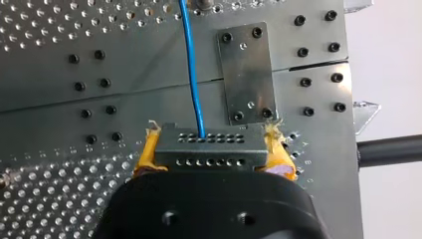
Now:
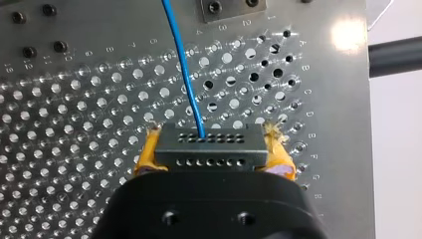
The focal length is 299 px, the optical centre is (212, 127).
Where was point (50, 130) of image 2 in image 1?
[99, 199]
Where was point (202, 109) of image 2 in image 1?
hidden
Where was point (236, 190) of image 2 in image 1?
on the gripper
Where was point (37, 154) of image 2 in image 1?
[86, 218]
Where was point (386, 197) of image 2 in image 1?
out of view
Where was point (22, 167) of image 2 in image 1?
[73, 228]
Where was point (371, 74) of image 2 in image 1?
[361, 164]
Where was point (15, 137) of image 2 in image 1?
[70, 203]
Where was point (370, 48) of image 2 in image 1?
[359, 144]
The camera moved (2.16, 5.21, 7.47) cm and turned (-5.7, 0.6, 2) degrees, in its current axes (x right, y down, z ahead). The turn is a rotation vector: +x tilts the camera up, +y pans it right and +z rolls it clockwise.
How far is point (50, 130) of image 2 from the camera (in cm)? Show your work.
In image 1: (99, 199)
Lens distortion: small
Without the rotation = (99, 199) rotated by (5.7, -0.6, -2) degrees = (100, 172)
Disparity in x = 100 - 50 = 50 px
Pixels from centre = 100 - 212 = -112 px
Depth = (focal length * move right - pixels from centre * move ahead) / disparity = (299 * 2.16 - (-112) * 7.47) / 50 = (645.84 - (-836.64)) / 50 = 1482.48 / 50 = 29.6 cm
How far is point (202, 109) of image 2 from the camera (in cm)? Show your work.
In image 1: hidden, so can't triangulate
Depth by eye: about 27.9 cm
